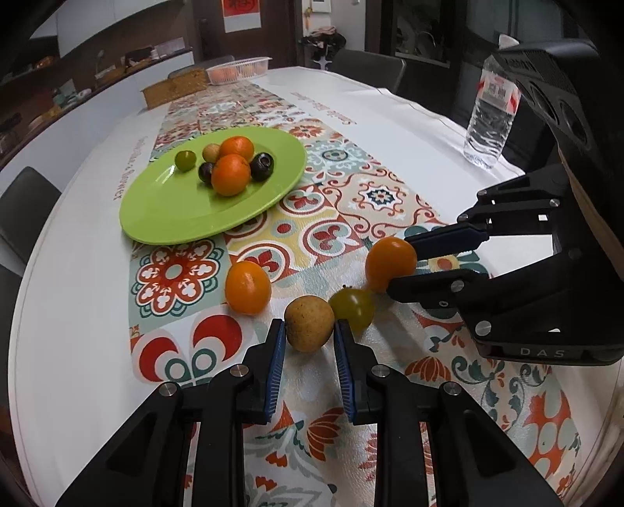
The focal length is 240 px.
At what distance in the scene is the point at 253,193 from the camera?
0.214m

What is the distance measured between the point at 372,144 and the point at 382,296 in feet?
0.760

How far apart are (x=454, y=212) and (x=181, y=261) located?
262mm

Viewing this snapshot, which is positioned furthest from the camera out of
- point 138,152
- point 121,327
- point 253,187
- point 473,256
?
point 138,152

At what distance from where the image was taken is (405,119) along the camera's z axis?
1.205 feet

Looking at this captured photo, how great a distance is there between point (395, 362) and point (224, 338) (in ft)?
0.355

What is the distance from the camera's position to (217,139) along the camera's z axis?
282mm

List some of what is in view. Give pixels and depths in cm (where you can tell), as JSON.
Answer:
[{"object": "green tomato", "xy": [353, 307], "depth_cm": 12.9}, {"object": "wicker box", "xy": [175, 88], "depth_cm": 61.1}, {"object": "green plate", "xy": [163, 218], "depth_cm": 20.3}, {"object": "tan round fruit", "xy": [308, 327], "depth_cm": 11.3}, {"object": "orange fruit", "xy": [390, 262], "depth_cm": 13.2}, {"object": "water bottle", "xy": [490, 129]}]

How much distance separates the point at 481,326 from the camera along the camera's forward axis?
0.250 ft

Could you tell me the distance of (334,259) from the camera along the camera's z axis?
0.579ft

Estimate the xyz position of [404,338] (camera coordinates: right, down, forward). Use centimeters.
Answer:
(6.0, 4.7, 13.9)

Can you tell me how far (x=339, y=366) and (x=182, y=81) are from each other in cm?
101.0

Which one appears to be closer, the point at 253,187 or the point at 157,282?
the point at 157,282

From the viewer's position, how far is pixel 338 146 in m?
0.284

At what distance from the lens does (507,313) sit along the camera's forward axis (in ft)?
0.230

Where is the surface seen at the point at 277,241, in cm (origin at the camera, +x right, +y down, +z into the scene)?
(-2.6, -1.9, 18.9)

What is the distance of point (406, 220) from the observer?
0.200 metres

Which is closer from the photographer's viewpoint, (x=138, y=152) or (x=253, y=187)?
(x=253, y=187)
